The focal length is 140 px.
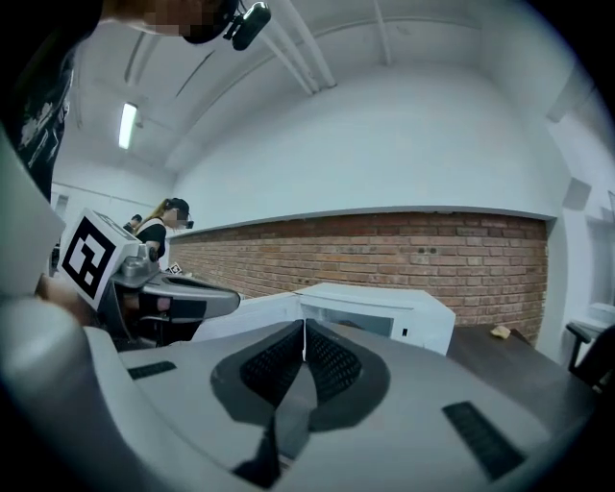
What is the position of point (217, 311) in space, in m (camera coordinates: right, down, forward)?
(-0.093, 0.067, 0.130)

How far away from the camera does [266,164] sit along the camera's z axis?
113.5cm

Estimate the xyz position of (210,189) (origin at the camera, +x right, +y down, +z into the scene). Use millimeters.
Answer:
(-1222, -734, 1567)

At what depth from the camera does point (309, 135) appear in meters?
0.967

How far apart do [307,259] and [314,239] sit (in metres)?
0.149

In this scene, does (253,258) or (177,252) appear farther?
(177,252)

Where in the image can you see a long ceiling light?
[128,126]

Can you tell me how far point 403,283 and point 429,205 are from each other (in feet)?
1.475

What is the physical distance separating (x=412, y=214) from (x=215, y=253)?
1.907 meters

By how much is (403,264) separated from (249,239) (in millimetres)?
1234

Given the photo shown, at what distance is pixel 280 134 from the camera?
111.9 cm

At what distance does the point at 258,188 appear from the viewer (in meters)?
1.137

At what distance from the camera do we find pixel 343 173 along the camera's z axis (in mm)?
820

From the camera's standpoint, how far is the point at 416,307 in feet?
0.919

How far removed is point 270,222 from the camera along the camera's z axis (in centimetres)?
119.8

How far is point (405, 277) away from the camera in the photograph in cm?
72.5

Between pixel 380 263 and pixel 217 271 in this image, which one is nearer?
pixel 380 263

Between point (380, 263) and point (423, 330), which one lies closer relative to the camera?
point (423, 330)
